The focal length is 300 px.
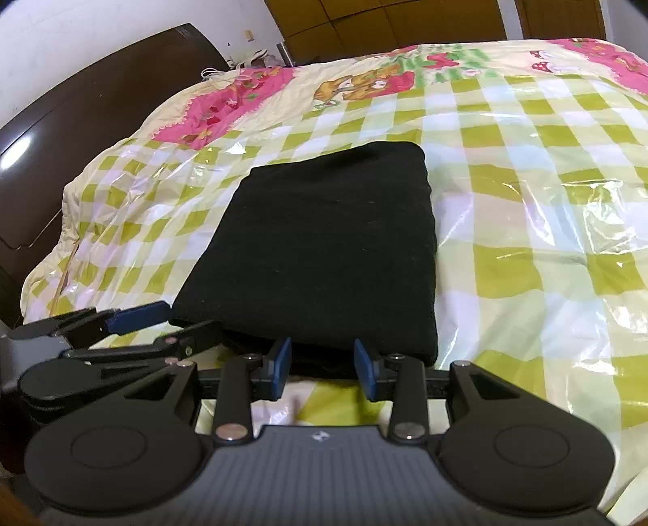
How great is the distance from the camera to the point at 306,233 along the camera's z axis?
25.2cm

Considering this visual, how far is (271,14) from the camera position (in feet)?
5.908

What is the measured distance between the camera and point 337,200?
26.8 centimetres

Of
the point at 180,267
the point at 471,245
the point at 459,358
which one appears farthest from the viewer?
the point at 180,267

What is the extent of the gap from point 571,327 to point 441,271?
0.113 metres

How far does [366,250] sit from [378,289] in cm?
3.7

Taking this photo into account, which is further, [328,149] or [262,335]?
[328,149]

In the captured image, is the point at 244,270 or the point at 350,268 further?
the point at 244,270

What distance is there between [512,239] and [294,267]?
187 mm

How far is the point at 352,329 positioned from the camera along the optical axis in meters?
0.177

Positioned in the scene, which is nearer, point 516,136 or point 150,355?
point 150,355

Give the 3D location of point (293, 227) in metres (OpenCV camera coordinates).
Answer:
(-0.021, -0.038, 0.263)

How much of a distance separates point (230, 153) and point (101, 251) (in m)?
0.383

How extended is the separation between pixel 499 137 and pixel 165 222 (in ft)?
1.883

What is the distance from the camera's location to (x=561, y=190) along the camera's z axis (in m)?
0.227

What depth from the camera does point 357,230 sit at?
23.7cm

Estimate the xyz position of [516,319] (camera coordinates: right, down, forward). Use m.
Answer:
(0.133, 0.033, 0.170)

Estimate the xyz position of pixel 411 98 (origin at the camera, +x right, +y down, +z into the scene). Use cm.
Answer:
(17.6, -32.4, 48.9)

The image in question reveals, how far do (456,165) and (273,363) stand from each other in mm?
300

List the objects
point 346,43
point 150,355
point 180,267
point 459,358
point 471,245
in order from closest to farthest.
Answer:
point 150,355 < point 459,358 < point 471,245 < point 180,267 < point 346,43

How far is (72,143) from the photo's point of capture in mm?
737

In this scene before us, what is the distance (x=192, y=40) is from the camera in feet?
3.780

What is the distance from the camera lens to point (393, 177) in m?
0.271
